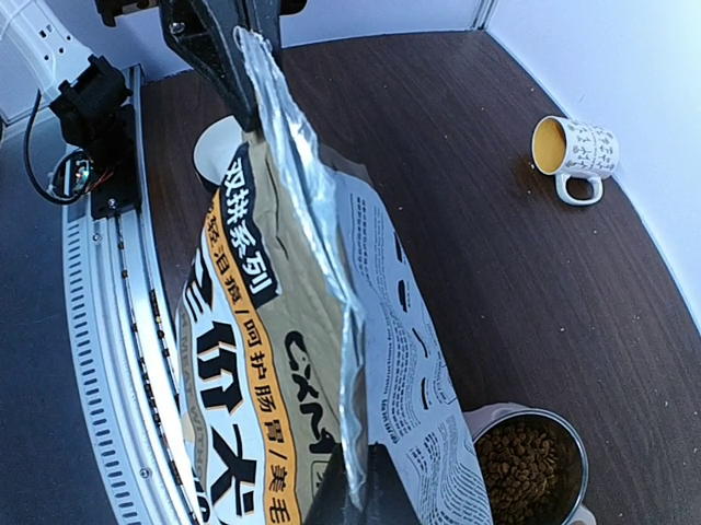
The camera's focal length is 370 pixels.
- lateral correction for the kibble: right
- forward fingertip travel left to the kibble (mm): 127
